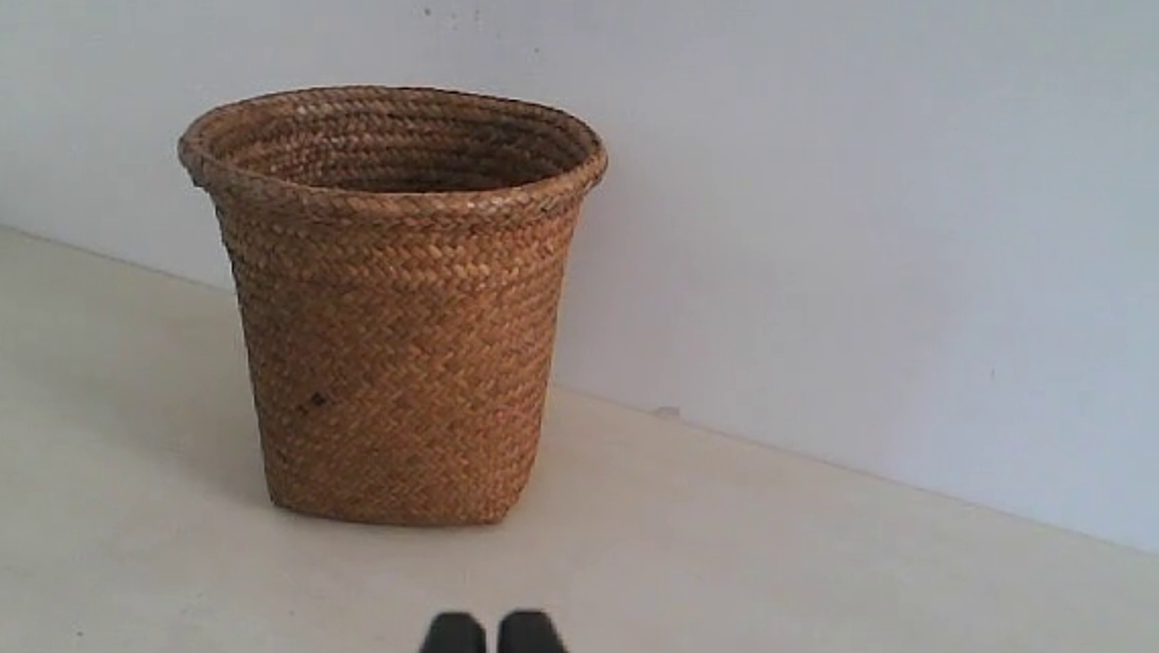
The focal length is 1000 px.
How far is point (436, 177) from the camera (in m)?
0.726
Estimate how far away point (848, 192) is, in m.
0.643
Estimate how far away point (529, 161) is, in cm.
68.3
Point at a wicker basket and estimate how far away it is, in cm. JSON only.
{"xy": [397, 222], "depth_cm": 52.4}
